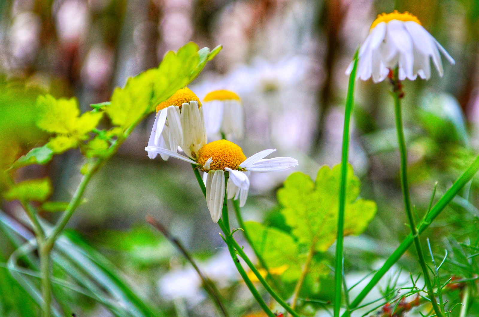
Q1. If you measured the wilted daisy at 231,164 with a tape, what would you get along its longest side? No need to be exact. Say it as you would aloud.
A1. Twenty-three millimetres.

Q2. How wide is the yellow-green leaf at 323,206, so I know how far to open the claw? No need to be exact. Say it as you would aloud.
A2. Eighteen millimetres.

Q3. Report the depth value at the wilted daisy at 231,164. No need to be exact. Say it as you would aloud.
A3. Sixty-six millimetres.

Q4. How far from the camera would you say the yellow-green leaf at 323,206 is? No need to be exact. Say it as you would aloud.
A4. Eighty-two millimetres.

